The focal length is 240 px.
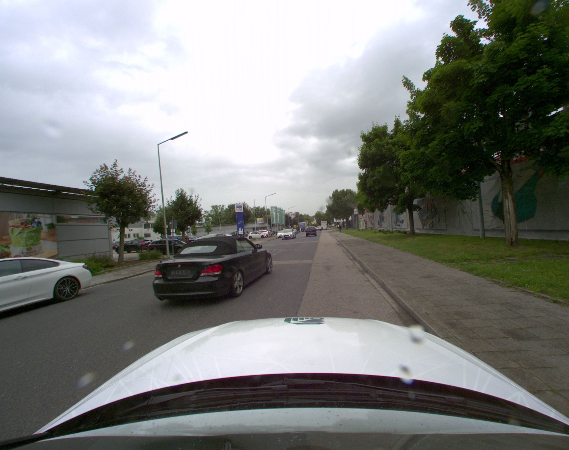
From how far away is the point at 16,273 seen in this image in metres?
6.38

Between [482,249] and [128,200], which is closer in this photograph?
[482,249]

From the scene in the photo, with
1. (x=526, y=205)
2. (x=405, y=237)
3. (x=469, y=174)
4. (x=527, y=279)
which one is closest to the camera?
(x=527, y=279)

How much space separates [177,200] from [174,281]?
2442 centimetres

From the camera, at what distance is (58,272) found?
7.21 meters

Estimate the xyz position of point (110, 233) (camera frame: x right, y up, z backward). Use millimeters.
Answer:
(-13513, -656, -20231)

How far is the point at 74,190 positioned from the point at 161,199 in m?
4.84

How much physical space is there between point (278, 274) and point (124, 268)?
11.2 metres

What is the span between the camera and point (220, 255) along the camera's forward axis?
5.32 metres

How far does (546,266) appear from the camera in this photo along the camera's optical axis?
5.06 meters

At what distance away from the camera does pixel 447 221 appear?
16751 mm

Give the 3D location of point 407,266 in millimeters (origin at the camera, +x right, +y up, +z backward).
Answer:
(3866, -1263, -7360)

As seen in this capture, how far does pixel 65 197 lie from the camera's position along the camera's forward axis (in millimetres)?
17023

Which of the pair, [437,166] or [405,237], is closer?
[437,166]

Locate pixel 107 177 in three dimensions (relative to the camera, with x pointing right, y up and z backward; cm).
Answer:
(-1077, 285, -1580)

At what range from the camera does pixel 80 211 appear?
58.9 feet

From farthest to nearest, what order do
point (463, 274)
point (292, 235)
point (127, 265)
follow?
point (292, 235)
point (127, 265)
point (463, 274)

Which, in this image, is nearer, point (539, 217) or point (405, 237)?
point (539, 217)

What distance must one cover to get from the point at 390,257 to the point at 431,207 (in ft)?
41.3

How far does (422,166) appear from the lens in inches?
381

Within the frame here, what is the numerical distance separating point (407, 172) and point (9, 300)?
12578 millimetres

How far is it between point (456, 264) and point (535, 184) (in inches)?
264

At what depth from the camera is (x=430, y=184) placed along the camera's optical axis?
974 cm
